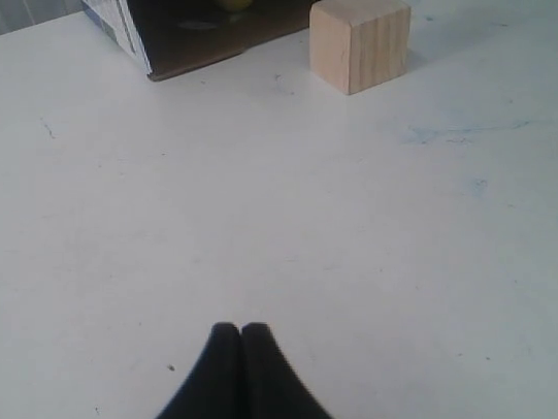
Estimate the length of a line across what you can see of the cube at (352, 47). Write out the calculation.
Real size ≈ 8.5 cm
Edge pixels: (309, 47), (407, 47)
Apparent size = 407 - 309 = 98 px
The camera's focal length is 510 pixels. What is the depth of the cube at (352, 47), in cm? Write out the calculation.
Distance from the camera = focal length * real size / apparent size = 510 * 8.5 / 98 = 44.2 cm
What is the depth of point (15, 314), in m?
0.303
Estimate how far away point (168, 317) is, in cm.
28.7
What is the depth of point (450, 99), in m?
0.426
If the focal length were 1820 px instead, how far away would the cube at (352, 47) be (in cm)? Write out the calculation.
Distance from the camera = focal length * real size / apparent size = 1820 * 8.5 / 98 = 157.9 cm
